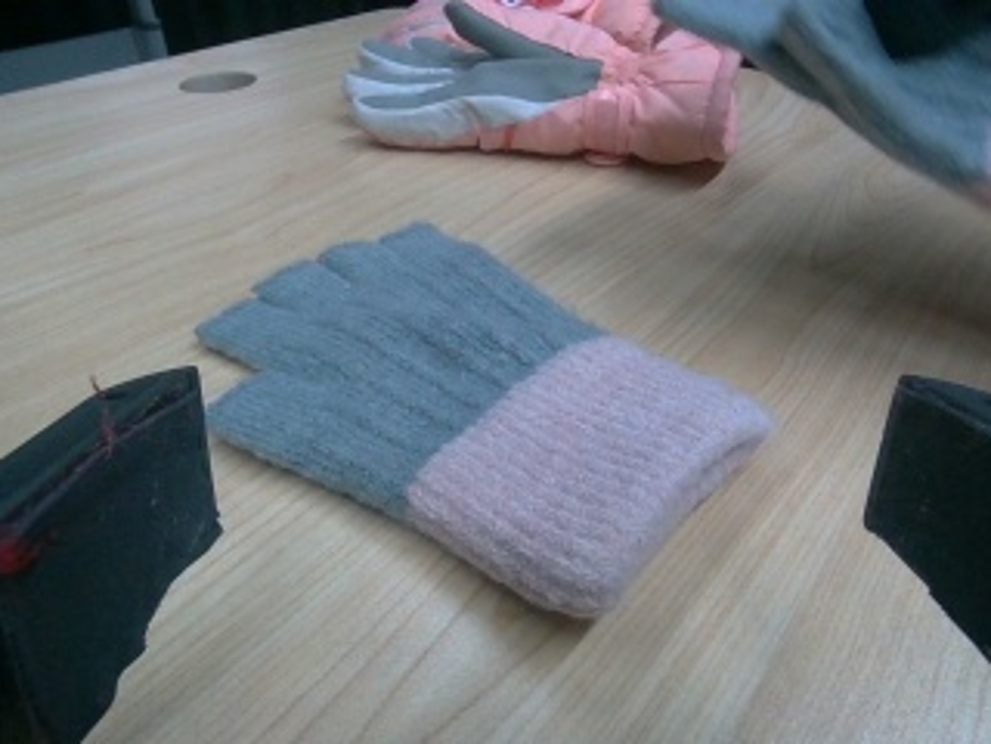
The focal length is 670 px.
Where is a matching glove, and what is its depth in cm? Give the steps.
Location: (543, 88)
Endpoints: (358, 68), (732, 92)
Apparent span = √((732 - 358)² + (92 - 68)²) = 375 px
True span ≈ 19.4 cm
Distance from the camera = focal length · true span / apparent span = 670 · 19.4 / 375 = 34.7 cm
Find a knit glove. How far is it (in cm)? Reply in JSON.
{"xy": [450, 401], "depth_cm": 17.5}
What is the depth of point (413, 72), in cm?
35.6
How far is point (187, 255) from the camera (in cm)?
26.1
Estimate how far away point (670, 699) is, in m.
0.127
